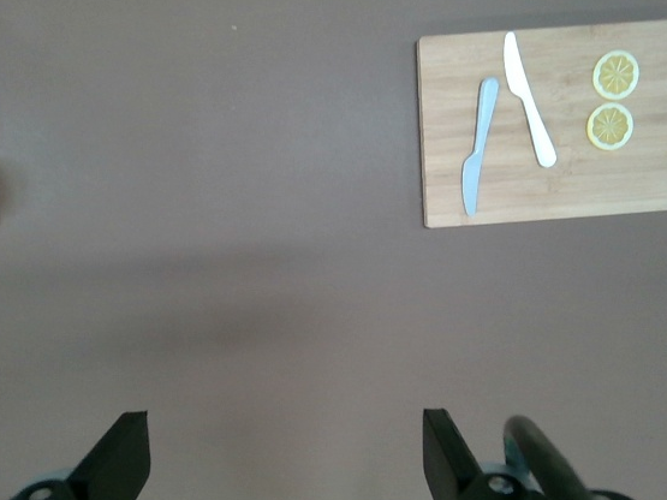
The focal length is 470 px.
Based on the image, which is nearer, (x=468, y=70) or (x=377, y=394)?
(x=468, y=70)

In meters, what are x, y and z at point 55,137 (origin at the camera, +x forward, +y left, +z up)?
(0.582, 0.358, 0.145)

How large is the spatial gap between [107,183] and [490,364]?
1.871 feet

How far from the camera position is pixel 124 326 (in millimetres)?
619

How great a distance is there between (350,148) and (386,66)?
112 millimetres

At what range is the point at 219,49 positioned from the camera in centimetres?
57.7

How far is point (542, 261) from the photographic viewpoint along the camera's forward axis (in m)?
0.63

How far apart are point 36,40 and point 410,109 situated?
1.575ft

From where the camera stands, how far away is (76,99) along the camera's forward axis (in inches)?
22.70

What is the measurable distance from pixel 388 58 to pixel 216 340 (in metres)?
0.43

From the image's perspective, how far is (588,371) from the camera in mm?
658

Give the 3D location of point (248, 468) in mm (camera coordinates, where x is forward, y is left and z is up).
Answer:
(654, 121, -310)

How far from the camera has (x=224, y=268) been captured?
2.016 ft

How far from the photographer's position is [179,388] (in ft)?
2.08

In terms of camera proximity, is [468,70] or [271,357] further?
[271,357]

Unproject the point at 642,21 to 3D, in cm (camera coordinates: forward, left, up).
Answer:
(59.6, -39.0, 29.0)

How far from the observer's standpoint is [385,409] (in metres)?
0.65

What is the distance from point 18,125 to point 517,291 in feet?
2.27

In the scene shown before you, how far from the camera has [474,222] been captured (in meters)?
0.61

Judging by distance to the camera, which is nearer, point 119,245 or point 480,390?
point 119,245

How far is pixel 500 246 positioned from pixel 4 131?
0.67 metres
